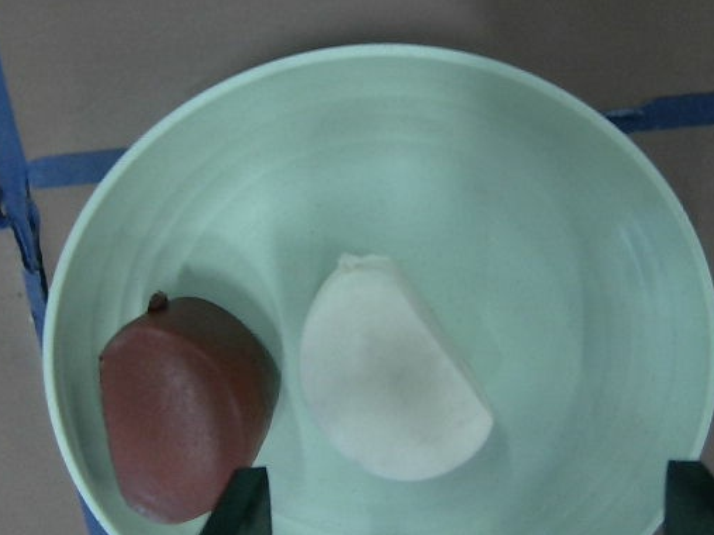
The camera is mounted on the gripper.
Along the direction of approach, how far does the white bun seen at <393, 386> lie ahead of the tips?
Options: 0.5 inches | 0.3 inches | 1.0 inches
1.0 inches
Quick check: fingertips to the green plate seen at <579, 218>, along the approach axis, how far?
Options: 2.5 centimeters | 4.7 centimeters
4.7 centimeters
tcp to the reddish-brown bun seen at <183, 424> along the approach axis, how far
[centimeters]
1.9 centimeters
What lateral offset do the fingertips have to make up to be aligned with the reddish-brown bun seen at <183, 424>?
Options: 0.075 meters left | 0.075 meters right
0.075 meters left
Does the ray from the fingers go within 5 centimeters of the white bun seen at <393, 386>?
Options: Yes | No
Yes
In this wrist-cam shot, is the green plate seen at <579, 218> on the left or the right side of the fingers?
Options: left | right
right
